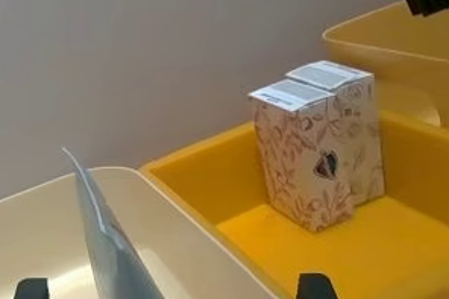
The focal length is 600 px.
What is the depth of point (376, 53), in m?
0.418
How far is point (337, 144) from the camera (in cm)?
41.6
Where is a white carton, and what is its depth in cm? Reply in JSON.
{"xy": [295, 116], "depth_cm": 39.5}
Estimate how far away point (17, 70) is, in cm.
42.9
